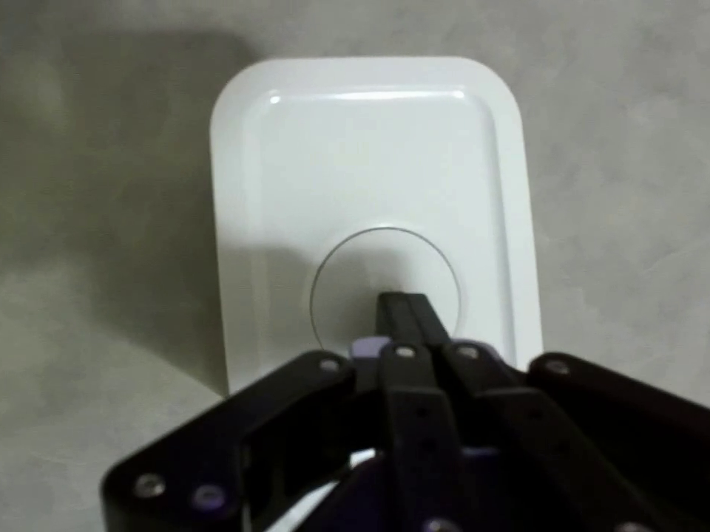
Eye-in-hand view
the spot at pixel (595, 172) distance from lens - 391 mm
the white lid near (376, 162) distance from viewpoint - 175 mm
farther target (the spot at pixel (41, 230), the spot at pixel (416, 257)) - the spot at pixel (41, 230)
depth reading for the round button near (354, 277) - 172 mm
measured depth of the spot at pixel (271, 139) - 165 mm
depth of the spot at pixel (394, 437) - 91 mm
